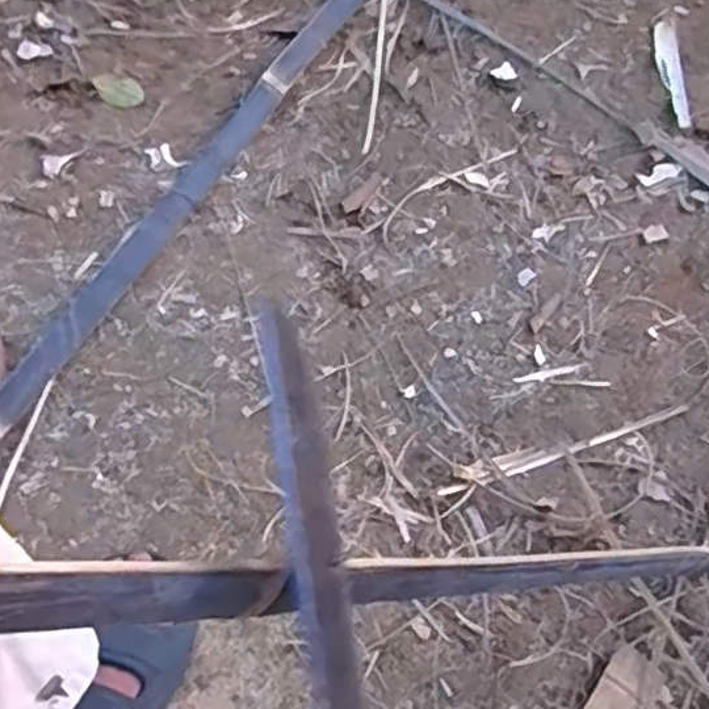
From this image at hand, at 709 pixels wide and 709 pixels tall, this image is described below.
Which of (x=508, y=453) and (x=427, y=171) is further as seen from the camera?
(x=427, y=171)

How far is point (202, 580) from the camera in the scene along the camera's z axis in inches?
10.51

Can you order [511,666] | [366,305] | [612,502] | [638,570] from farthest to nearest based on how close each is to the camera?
[366,305], [612,502], [511,666], [638,570]

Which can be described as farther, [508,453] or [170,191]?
[170,191]

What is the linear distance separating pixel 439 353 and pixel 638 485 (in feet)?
0.71

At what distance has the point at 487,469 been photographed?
0.71 meters

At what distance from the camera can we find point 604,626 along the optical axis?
2.168ft

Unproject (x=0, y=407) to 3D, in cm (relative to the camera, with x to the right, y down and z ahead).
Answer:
(-30.8, 4.6, 69.8)

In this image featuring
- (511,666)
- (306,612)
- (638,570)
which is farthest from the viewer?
(511,666)

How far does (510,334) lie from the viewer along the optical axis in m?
0.78

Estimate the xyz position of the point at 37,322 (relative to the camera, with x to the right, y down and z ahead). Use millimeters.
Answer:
(-299, -30, 757)

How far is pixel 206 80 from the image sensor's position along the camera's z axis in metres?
0.91

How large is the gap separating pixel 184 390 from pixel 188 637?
0.22 m

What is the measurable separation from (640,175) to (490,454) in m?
0.36

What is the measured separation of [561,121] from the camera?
88.9cm

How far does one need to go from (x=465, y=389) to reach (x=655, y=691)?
0.976ft

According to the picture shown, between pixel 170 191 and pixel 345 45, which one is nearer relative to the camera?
pixel 170 191

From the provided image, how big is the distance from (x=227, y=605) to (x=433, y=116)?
719 millimetres

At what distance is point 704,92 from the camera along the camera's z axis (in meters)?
0.92

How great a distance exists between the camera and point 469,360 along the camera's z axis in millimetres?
760

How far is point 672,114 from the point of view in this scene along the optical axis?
89.5 cm

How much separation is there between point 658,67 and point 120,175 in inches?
24.51

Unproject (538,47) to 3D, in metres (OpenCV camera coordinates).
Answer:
(0.218, -0.363, 0.951)
